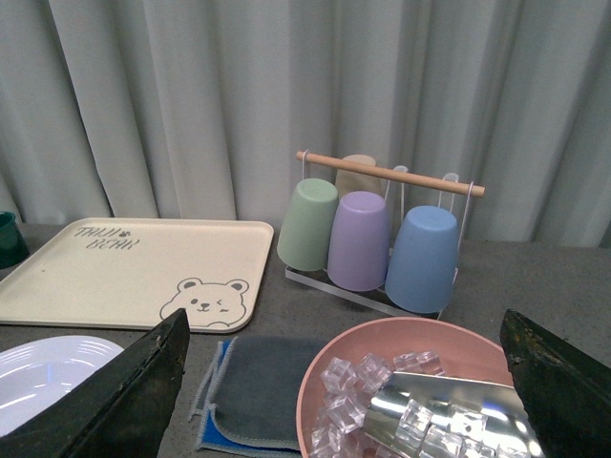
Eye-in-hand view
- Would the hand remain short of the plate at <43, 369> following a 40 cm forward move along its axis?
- No
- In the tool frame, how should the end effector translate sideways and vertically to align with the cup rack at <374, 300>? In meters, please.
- To line the gripper up with the cup rack at <374, 300> in its own frame, it should move 0.08 m to the right and 0.27 m down.
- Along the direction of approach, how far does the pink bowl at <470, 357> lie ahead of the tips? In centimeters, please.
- Around 17 cm forward.
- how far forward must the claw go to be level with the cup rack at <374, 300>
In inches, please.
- 13 in along the approach axis.
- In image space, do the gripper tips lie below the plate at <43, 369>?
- No.
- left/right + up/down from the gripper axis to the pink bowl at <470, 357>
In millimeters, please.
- To center the pink bowl at <470, 357> on the tool axis, the gripper moves 142 mm to the right and 202 mm down.
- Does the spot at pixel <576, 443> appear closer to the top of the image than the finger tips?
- No.
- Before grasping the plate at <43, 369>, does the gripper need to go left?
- Yes
